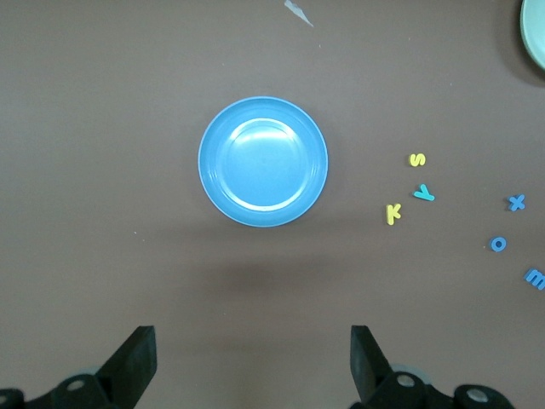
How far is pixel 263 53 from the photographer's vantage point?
50.1 centimetres

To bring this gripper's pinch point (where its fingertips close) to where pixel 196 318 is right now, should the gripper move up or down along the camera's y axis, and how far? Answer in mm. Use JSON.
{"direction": "down", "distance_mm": 126}

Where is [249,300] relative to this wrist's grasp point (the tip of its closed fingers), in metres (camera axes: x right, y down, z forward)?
(-0.033, 0.094, 0.397)

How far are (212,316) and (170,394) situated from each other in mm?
170

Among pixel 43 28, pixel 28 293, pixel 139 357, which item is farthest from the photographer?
pixel 28 293

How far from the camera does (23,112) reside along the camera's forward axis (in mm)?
507

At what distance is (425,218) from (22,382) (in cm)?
75.1

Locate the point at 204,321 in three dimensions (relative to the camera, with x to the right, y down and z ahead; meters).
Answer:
(-0.121, 0.195, 0.565)

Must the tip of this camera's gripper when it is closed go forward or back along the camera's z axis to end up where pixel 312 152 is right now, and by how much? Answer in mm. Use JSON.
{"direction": "forward", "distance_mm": 349}

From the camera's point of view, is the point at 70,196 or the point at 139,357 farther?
the point at 70,196

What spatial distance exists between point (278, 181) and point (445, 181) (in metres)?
0.275

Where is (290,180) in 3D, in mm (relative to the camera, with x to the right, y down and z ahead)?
(25, -44, 524)

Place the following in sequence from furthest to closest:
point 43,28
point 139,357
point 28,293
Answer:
point 28,293 > point 43,28 > point 139,357

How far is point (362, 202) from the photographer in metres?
0.540

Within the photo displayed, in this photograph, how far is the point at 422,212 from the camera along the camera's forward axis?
21.42 inches

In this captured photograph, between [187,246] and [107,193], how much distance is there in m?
0.153

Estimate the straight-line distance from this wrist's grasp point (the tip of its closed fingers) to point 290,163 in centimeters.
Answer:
38.2

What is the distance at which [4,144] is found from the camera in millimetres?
514

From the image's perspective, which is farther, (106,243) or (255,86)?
(106,243)

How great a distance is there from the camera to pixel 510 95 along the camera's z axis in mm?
517

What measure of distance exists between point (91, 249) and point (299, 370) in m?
0.412

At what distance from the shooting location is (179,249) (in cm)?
54.5

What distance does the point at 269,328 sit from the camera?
1.867 feet

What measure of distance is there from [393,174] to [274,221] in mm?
207

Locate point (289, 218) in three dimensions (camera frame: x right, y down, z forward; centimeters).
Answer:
(2.3, 1.6, 52.0)

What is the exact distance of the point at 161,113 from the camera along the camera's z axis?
0.512m
